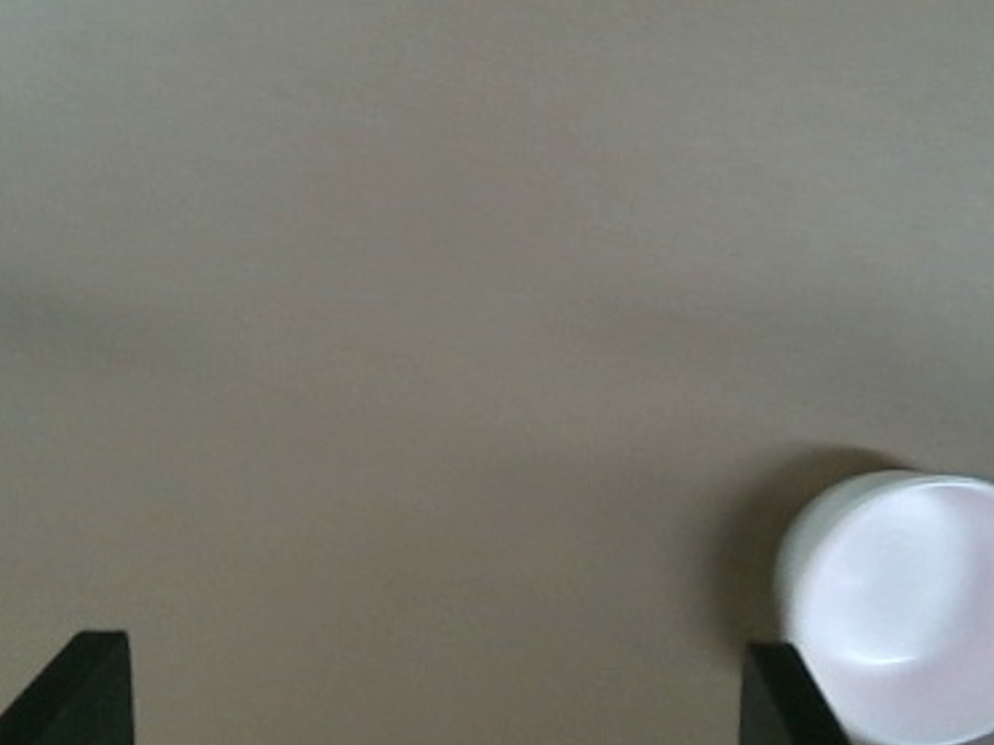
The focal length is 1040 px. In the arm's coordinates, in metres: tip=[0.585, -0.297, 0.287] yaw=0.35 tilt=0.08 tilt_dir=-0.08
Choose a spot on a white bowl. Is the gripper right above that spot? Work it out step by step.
White bowl: pixel (925, 588)
Where the gripper would land: (430, 372)
Gap right in the picture ≈ 0.216 m
Gap up in the picture ≈ -0.101 m
Picture right, in the arm's axes = (cos(yaw), sin(yaw)) = (cos(0.35), sin(0.35)) = (0.939, 0.343)
Picture up, in the arm's axes = (-sin(yaw), cos(yaw)) = (-0.343, 0.939)
Move = gap right * picture right + gap up * picture up = 0.216 * (0.939, 0.343) + (-0.101) * (-0.343, 0.939) = (0.237, -0.021) m
Goal = tip + move = (0.585, -0.297) + (0.237, -0.021) = (0.822, -0.318) m
Distance to move = sqrt(0.237^2 + (-0.021)^2) = 0.238 m
Lined up (within 0.02 m)? 0.238 >= 0.02, so no
